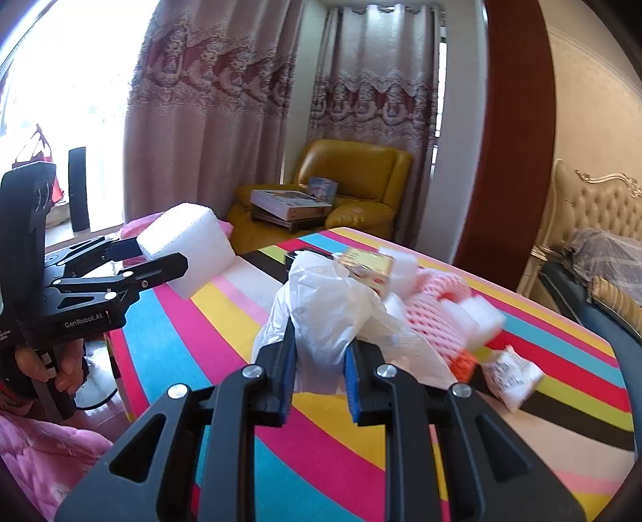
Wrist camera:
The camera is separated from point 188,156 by 43.1 in.
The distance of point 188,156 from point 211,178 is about 9.5 in.
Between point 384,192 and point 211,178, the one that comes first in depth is point 211,178.
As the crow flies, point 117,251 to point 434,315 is 11.5 in.
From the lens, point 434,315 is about 8.0 in away.
